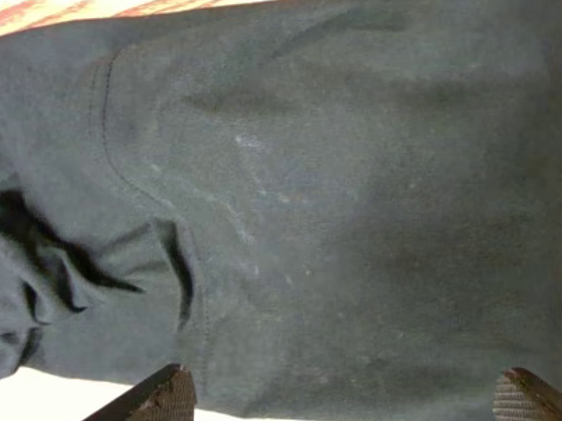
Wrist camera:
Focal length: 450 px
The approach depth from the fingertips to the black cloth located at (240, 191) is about 0.119 m.
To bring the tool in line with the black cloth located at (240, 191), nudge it left.
